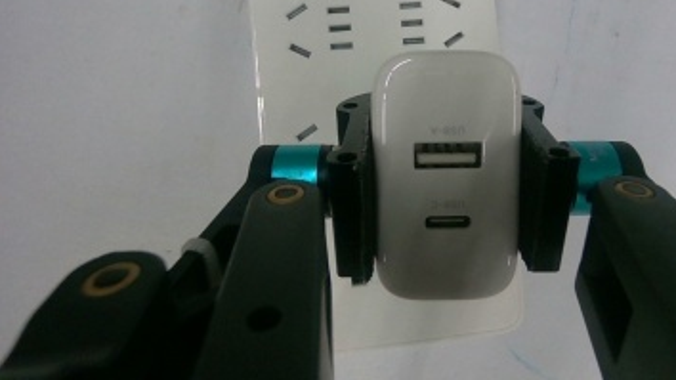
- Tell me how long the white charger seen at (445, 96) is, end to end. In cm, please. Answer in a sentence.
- In the real world, the longest dimension of the white charger seen at (445, 96) is about 5.7 centimetres.
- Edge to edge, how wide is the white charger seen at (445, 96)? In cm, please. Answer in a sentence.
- The white charger seen at (445, 96) measures 3.2 centimetres across.
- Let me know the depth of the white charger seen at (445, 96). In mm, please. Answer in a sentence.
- In this image, the depth of the white charger seen at (445, 96) is roughly 92 millimetres.
